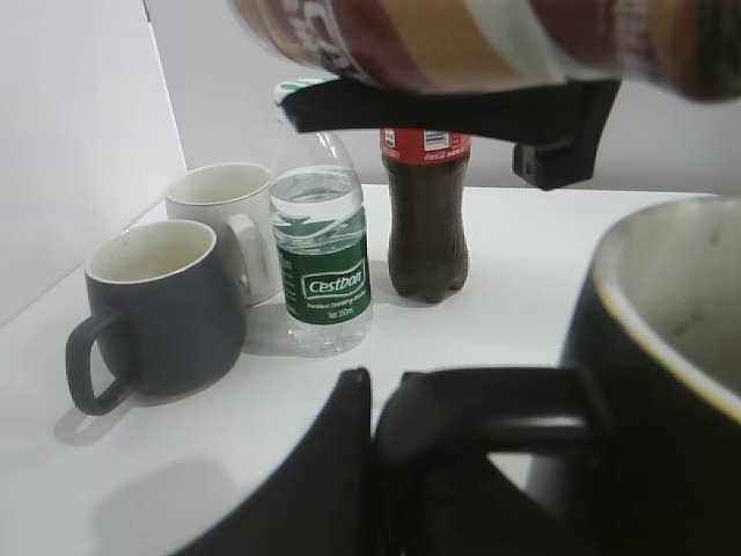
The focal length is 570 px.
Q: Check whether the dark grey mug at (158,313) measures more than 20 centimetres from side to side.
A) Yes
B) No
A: B
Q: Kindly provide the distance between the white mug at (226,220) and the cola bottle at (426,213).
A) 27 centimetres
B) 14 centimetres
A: B
